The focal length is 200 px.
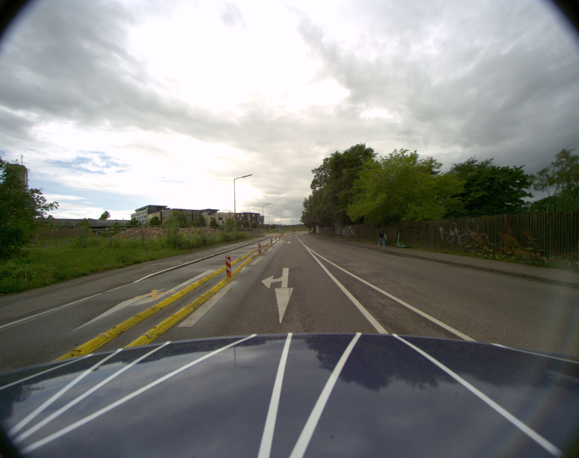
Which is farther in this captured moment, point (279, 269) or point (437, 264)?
point (437, 264)

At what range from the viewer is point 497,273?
24.0ft

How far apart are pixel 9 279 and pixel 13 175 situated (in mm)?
8571

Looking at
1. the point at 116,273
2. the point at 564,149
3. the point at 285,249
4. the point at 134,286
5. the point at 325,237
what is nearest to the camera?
the point at 134,286

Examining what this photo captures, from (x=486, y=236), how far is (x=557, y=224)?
8.52ft

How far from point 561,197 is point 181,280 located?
78119 mm

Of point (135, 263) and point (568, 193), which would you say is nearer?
point (135, 263)

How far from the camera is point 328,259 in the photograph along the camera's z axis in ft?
37.6

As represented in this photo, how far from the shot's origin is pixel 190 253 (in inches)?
583

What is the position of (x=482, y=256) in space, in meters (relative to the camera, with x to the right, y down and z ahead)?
(9.59, 1.27, 10.19)

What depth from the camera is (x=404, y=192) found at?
15.5 meters

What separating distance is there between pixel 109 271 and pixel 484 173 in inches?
2766

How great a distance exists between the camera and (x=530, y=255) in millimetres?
8251

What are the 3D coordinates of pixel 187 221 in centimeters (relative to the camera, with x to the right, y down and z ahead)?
(-3420, -306, 6751)

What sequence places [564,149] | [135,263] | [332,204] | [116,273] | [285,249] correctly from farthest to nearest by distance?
1. [564,149]
2. [332,204]
3. [285,249]
4. [135,263]
5. [116,273]

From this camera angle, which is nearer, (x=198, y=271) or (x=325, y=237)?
(x=198, y=271)

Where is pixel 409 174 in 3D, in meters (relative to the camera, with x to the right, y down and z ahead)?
(9.02, -4.32, 15.48)

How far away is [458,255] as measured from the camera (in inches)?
439

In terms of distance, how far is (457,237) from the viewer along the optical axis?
11.6m

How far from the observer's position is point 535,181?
51.9 m

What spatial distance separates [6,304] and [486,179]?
69385 mm

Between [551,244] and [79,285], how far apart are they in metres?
16.8

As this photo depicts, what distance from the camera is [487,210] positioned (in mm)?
46555
